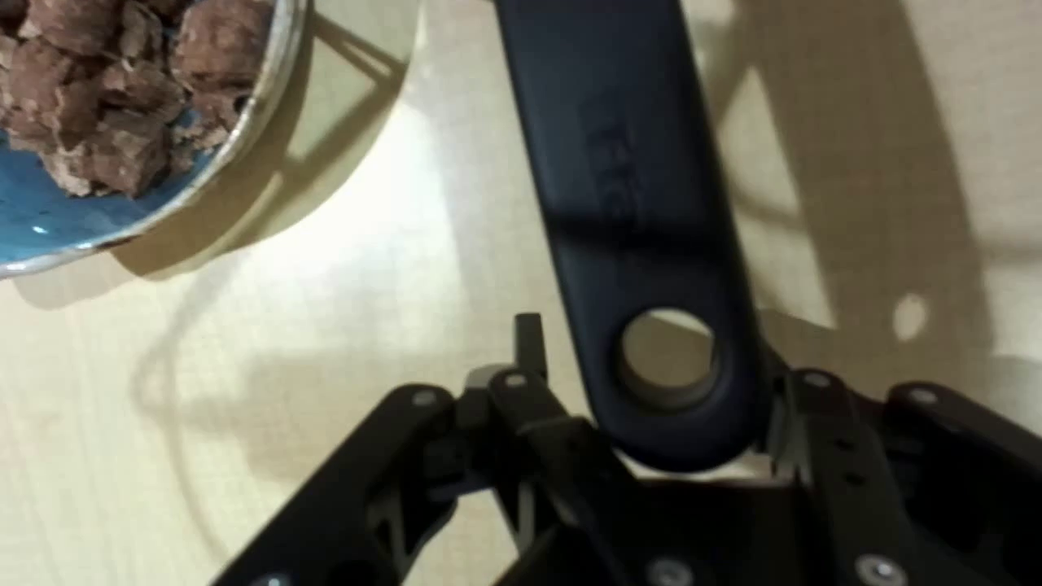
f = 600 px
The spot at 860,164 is 0.0 cm above the tabletop.
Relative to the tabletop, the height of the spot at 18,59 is 3.8 cm.
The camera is 18.7 cm above the tabletop.
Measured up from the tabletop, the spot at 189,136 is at 1.5 cm.
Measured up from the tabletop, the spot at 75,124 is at 3.4 cm.
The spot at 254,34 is 2.3 cm above the tabletop.
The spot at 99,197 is 1.7 cm above the tabletop.
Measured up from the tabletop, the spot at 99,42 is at 3.4 cm.
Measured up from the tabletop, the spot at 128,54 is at 2.6 cm.
